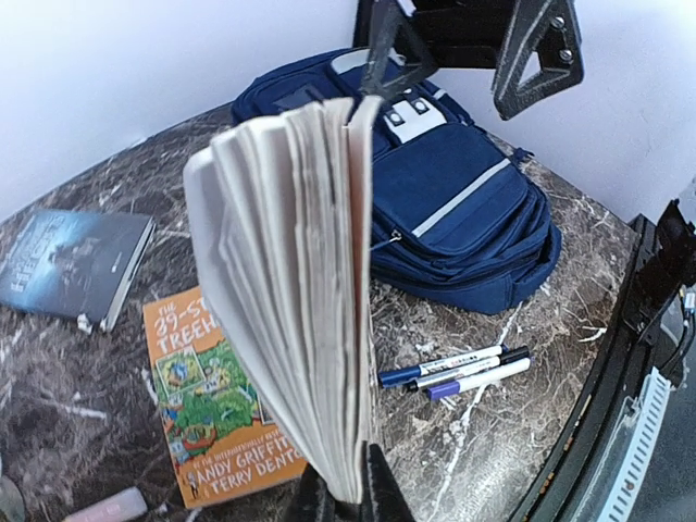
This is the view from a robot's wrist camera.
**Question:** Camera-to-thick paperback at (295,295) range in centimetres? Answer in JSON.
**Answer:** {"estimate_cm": 6.7}

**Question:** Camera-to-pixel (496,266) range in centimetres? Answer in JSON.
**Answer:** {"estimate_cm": 35.7}

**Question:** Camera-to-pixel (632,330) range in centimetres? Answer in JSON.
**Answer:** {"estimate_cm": 38.3}

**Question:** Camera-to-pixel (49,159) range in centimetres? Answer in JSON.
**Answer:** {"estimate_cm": 45.0}

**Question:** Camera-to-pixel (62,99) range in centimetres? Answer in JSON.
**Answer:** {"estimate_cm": 41.5}

